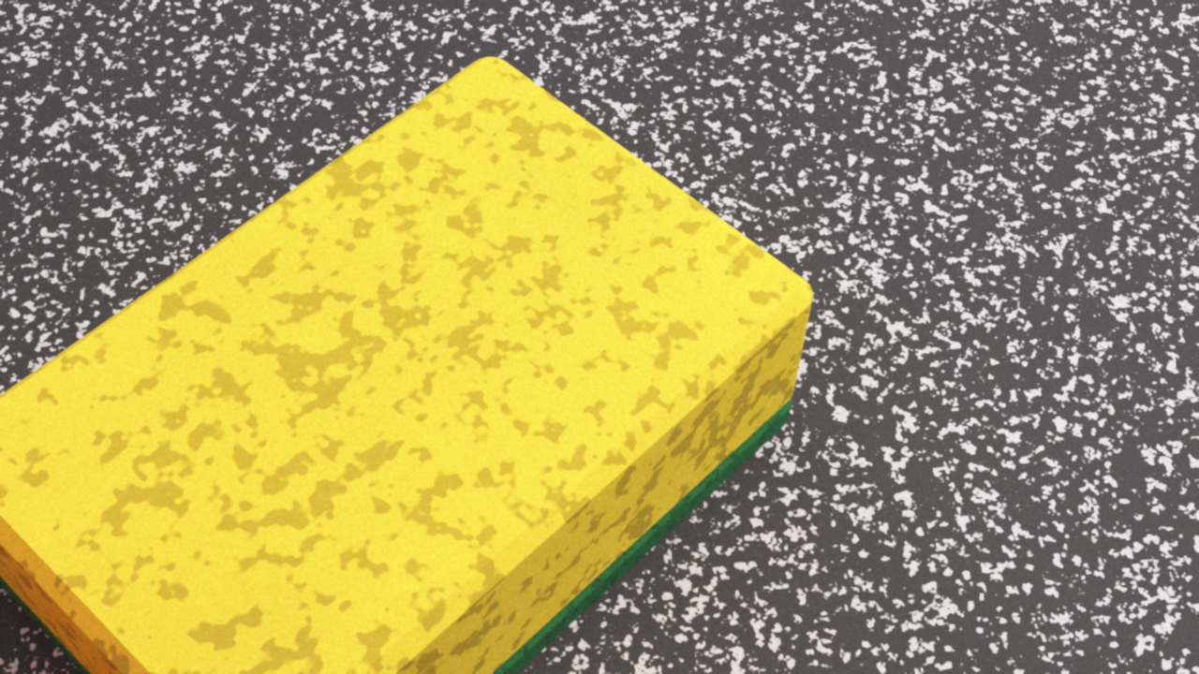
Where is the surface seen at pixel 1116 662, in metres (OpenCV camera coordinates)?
(0.071, 0.045, 0.235)

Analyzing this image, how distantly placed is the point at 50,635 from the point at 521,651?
0.06 m

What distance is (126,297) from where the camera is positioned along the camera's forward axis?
0.878 ft

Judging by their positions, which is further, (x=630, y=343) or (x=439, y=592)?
(x=630, y=343)

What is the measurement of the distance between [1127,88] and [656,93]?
82 millimetres

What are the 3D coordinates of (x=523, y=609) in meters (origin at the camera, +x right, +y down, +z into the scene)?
(-0.010, 0.035, 0.218)

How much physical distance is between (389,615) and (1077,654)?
0.10 m

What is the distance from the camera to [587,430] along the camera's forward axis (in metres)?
0.22

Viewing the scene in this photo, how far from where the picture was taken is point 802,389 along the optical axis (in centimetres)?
26.0

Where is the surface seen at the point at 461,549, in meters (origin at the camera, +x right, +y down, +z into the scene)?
(-0.017, 0.026, 0.206)

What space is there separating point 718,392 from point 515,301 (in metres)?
0.03

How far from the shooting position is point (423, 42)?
0.988 ft

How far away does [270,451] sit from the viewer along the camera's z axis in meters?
0.21

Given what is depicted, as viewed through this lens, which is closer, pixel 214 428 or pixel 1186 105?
pixel 214 428

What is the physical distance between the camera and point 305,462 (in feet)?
0.70

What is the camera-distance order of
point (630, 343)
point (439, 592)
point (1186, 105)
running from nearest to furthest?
point (439, 592), point (630, 343), point (1186, 105)

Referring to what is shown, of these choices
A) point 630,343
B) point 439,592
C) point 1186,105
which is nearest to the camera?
point 439,592

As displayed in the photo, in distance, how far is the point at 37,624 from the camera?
234 millimetres

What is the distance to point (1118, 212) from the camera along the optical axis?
281 millimetres

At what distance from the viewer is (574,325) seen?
0.739 feet
